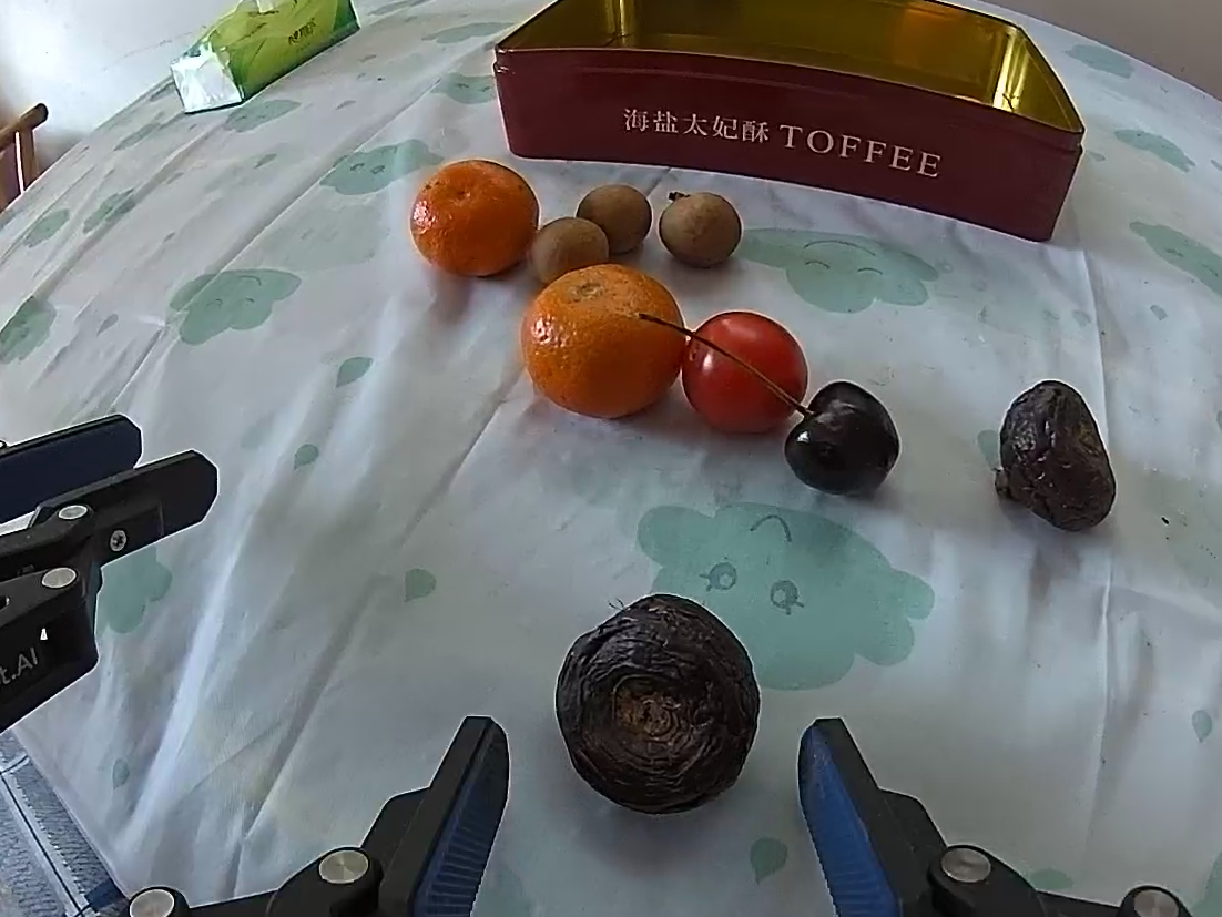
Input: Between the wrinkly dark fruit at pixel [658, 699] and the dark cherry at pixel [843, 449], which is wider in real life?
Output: The wrinkly dark fruit
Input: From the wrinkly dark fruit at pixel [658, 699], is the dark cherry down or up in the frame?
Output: Up
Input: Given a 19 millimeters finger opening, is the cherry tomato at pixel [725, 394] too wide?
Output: Yes
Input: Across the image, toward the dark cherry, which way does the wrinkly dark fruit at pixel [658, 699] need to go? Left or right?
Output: Right
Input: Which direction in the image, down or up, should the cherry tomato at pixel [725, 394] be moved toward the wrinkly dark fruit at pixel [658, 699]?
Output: Down
